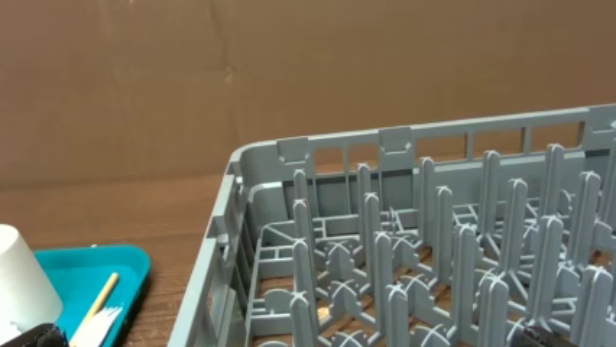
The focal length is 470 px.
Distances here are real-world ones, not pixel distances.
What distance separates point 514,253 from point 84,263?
395 millimetres

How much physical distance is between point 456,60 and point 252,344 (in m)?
0.41

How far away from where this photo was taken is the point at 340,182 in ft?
1.44

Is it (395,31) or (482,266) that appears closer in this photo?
(482,266)

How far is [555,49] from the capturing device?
56.1 cm

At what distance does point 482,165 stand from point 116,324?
34.4 centimetres

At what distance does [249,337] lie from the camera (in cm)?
34.5

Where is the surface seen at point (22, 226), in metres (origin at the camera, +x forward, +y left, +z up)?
(0.568, 0.357, -0.066)

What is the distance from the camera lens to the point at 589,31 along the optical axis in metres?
0.55

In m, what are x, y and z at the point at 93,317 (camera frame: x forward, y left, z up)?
(0.380, 0.179, -0.120)

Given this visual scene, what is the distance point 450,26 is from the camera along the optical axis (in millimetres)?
554

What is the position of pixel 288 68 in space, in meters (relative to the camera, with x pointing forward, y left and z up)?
(0.583, 0.025, 0.130)

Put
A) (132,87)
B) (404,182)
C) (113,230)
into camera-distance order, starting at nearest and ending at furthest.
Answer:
(404,182) < (113,230) < (132,87)

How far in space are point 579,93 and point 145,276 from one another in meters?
0.54

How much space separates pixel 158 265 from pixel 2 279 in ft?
0.47

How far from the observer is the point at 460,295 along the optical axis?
0.31 metres

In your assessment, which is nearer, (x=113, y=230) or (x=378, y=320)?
(x=378, y=320)

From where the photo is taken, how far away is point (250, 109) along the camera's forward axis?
0.61 metres

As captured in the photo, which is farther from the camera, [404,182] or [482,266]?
[404,182]

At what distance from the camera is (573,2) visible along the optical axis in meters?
0.54

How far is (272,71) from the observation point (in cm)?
58.5

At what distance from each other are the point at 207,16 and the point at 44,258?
327 millimetres

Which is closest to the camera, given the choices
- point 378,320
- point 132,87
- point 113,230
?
point 378,320
